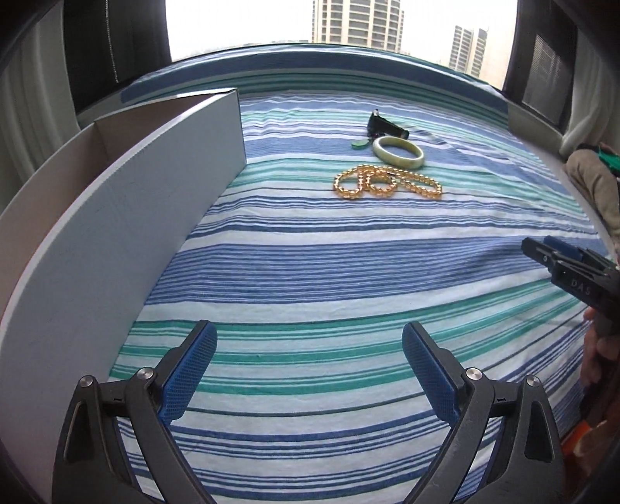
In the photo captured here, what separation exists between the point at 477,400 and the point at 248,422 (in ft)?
0.389

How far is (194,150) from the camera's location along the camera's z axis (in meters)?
0.171

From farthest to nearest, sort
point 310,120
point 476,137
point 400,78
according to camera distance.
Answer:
point 400,78 > point 476,137 > point 310,120

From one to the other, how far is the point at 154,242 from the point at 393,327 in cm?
18.5

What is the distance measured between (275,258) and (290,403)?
0.106m

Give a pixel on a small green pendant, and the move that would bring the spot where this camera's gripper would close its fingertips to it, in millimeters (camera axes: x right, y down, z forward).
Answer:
(358, 145), offset (70, -188, 167)

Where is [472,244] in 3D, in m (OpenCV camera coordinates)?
(0.164, -0.013, 0.197)

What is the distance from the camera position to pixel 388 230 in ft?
0.669

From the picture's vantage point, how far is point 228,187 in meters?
0.241

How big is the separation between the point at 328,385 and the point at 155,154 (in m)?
0.189

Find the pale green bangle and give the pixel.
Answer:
[398,151]

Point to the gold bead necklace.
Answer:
(385, 182)

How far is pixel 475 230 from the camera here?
0.208 m

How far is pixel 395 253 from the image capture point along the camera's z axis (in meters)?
0.189

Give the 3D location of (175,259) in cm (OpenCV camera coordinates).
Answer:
(-11.2, 0.2, 18.1)

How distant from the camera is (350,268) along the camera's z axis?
18.0 cm

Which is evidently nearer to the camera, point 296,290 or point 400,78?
point 296,290

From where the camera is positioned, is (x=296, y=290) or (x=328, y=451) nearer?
(x=328, y=451)

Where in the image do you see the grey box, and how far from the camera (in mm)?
(116,216), 112 mm

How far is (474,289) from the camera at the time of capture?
167 millimetres

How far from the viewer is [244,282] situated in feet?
0.558
